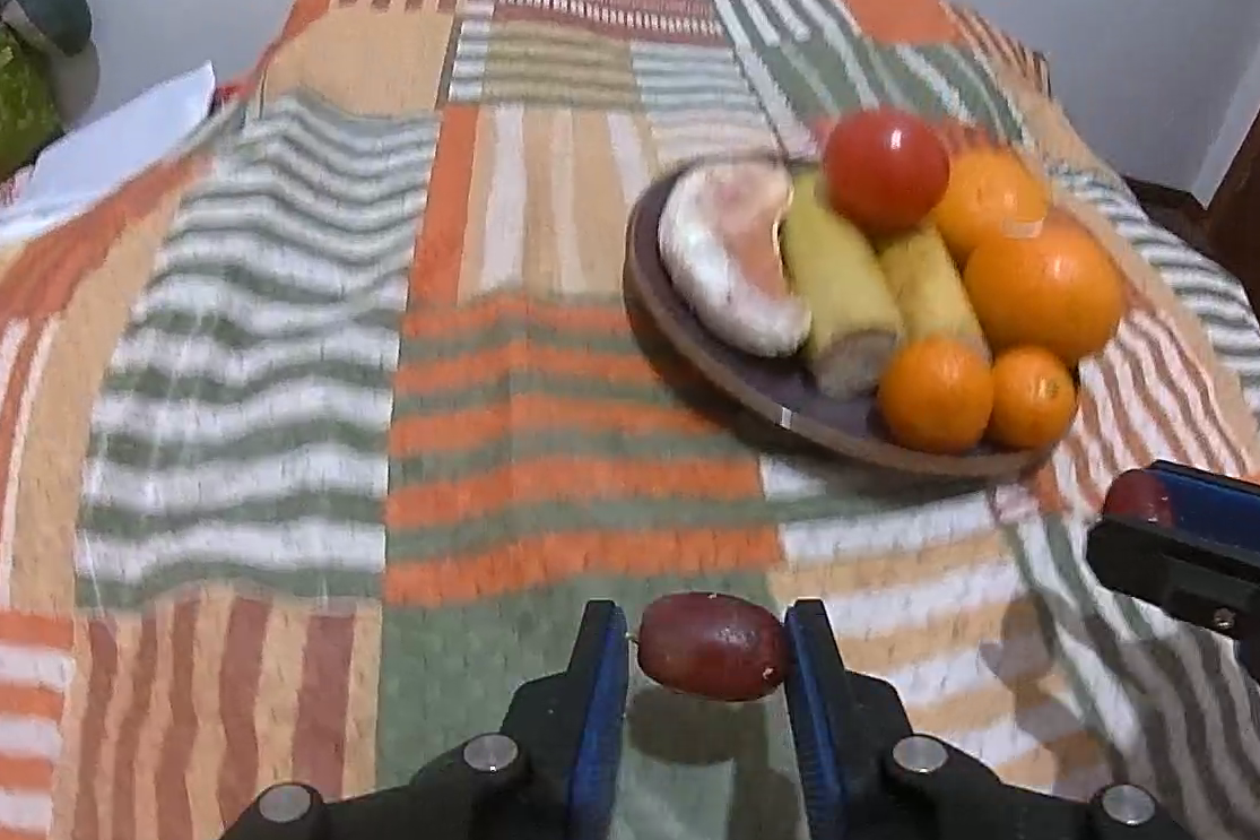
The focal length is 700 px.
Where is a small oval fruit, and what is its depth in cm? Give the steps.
Position in the image: (704, 643)
Edge pixels: (701, 696), (724, 593)
Size in pixels = sqrt((724 - 701)^2 + (696 - 593)^2) = 106 px
Real size: about 1.8 cm
Distance = focal length * real size / size in pixels = 700 * 1.8 / 106 = 11.9 cm
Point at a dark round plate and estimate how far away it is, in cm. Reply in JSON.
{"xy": [773, 388], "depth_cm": 22.6}
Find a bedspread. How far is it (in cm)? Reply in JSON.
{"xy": [284, 459], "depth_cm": 18.5}
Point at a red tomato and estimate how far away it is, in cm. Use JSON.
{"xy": [886, 163], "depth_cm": 23.4}
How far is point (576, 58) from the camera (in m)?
0.394
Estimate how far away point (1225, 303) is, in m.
0.361
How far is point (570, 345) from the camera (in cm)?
23.1
